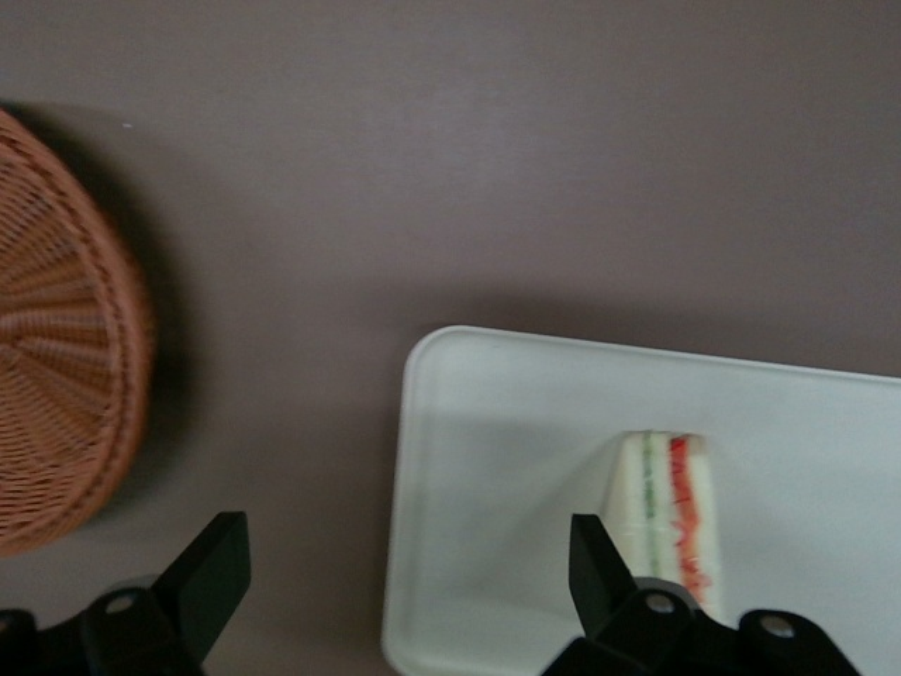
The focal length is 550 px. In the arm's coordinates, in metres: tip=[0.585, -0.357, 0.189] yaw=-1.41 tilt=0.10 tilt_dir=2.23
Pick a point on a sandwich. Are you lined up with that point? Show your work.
Sandwich: at (663, 513)
Where the gripper would land: (458, 366)
Error right in the image ≈ 0.121 m
Error up in the image ≈ -0.076 m
Image right, in the arm's axes = (cos(yaw), sin(yaw)) = (cos(-1.41), sin(-1.41)) = (0.160, -0.987)
Image up, in the arm's axes = (-sin(yaw), cos(yaw)) = (0.987, 0.160)
Move = error right × image right + error up × image up = 0.121 × (0.160, -0.987) + (-0.076) × (0.987, 0.160) = (-0.056, -0.132) m
Goal = tip + move = (0.585, -0.357) + (-0.056, -0.132) = (0.529, -0.489) m
Distance to move = √((-0.056)² + (-0.132)²) = 0.143 m
Lined up (within 0.02 m)? 0.143 ≥ 0.02, so no
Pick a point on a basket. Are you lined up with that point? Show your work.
Basket: at (62, 409)
Where the gripper would land: (458, 366)
Error right in the image ≈ -0.262 m
Error up in the image ≈ -0.029 m
Image right, in the arm's axes = (cos(yaw), sin(yaw)) = (cos(-1.41), sin(-1.41)) = (0.160, -0.987)
Image up, in the arm's axes = (-sin(yaw), cos(yaw)) = (0.987, 0.160)
Move = error right × image right + error up × image up = -0.262 × (0.160, -0.987) + (-0.029) × (0.987, 0.160) = (-0.071, 0.254) m
Goal = tip + move = (0.585, -0.357) + (-0.071, 0.254) = (0.514, -0.103) m
Distance to move = √((-0.071)² + 0.254²) = 0.264 m
Lined up (within 0.02 m)? 0.264 ≥ 0.02, so no
